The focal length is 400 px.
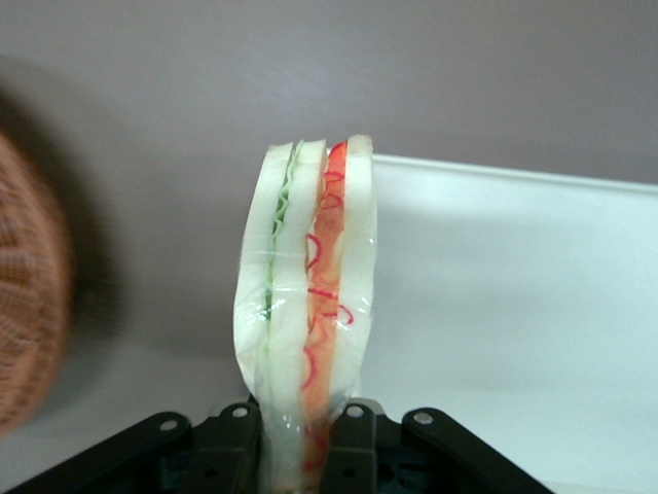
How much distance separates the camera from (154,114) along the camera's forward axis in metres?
0.269

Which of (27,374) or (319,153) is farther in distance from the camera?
(27,374)

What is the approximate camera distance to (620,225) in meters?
0.276

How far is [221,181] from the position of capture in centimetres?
27.9

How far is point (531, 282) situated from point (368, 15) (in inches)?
8.39

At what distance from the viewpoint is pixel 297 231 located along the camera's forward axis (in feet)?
0.497

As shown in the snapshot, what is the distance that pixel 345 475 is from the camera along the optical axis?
8.5cm

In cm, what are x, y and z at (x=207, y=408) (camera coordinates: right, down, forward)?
(-10.2, 12.7, 32.5)

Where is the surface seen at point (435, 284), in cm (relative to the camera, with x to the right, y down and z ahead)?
(7.6, 2.3, 29.1)

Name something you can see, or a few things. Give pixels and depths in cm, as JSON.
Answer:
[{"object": "cream tray", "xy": [513, 309], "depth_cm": 29.4}, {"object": "sandwich", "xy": [308, 309], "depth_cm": 13.5}]

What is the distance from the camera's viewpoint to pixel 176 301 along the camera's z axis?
30.2 centimetres

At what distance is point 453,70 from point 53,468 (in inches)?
10.82

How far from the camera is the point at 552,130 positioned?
26.3cm

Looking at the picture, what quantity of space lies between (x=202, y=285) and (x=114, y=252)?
68 millimetres

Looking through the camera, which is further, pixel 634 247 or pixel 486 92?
pixel 634 247

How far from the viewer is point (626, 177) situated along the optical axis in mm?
268

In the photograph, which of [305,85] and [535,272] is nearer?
[305,85]

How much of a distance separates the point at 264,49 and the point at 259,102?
3.3 centimetres
